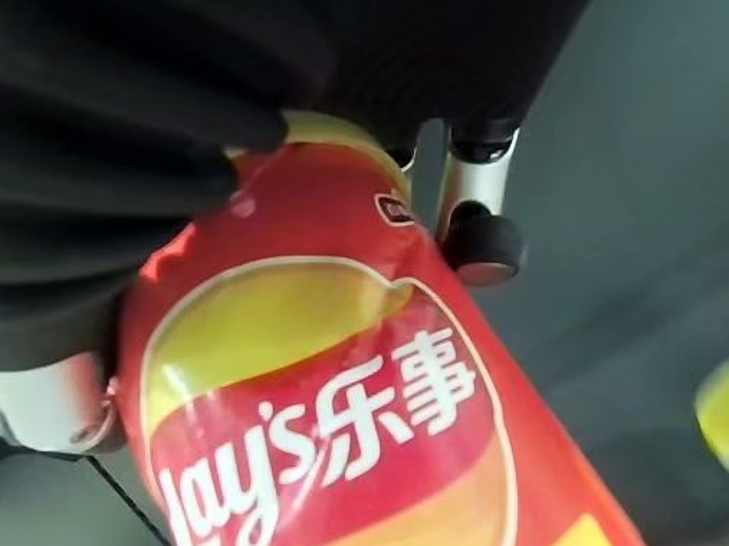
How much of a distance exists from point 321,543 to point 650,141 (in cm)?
38.7

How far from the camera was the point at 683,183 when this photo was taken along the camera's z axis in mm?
352

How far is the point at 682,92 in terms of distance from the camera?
34.1 centimetres

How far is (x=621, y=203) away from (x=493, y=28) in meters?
0.345

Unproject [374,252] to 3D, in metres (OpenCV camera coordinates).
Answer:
(0.002, -0.003, 0.076)

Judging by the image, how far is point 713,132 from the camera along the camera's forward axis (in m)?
0.341

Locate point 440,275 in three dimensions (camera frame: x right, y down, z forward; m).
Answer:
(0.013, 0.001, 0.080)

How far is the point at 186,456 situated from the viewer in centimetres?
6.6

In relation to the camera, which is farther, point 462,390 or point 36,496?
point 36,496

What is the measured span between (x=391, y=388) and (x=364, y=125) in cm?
5.3

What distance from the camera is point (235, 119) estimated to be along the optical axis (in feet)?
0.184

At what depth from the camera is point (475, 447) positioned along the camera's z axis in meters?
0.065

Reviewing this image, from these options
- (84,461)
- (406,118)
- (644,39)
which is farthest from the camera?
(84,461)

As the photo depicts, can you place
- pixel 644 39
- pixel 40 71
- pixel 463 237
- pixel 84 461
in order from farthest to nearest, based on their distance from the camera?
1. pixel 84 461
2. pixel 644 39
3. pixel 463 237
4. pixel 40 71

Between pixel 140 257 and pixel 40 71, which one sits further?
pixel 140 257

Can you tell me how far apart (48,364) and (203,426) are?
2.9 centimetres

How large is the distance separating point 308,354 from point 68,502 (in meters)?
0.783

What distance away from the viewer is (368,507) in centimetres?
6.1

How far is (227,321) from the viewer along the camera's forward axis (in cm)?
7.0

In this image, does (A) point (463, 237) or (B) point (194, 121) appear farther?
(A) point (463, 237)

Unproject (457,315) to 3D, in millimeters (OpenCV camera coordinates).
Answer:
(16, 7, 76)

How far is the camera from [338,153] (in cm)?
8.6

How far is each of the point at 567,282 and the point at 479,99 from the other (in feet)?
1.106
